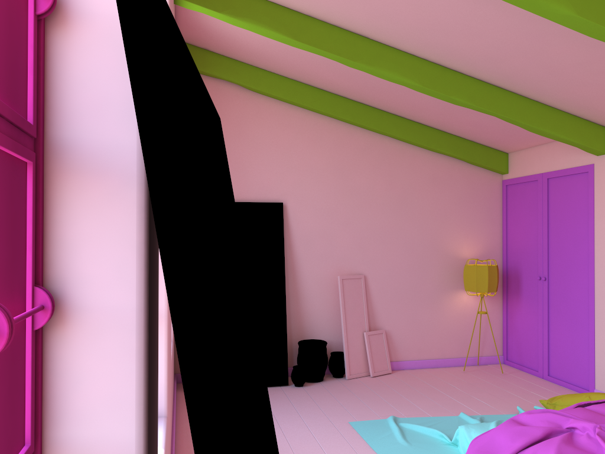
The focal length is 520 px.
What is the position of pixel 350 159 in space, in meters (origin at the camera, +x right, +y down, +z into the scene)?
(0.63, -0.96, 6.87)

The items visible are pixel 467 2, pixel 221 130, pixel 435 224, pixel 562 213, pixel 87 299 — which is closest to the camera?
pixel 87 299

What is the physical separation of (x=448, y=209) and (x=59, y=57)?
662 centimetres

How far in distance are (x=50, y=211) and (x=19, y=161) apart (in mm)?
138

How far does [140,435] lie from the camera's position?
1077mm

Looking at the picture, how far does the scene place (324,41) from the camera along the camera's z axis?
486 centimetres

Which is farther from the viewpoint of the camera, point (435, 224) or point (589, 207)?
point (435, 224)

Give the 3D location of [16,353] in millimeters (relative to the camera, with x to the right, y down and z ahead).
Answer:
(-503, 211, 921)

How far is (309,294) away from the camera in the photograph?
6.73m

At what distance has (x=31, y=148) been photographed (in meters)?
0.99

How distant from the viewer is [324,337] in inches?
267

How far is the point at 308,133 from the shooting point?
6.75 metres

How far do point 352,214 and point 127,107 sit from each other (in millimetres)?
5886

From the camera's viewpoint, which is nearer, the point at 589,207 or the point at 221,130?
the point at 221,130

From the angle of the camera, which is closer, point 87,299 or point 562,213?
point 87,299

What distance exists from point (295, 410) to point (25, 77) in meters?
4.86

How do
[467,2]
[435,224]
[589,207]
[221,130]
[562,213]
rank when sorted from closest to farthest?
[221,130] < [467,2] < [589,207] < [562,213] < [435,224]

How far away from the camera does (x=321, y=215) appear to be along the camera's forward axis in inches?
267

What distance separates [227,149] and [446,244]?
10.5ft

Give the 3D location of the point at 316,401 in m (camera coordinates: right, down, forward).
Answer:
(0.16, 1.81, 5.62)

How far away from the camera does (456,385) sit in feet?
20.5

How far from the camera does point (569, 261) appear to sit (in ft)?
20.1

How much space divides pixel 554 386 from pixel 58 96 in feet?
21.5
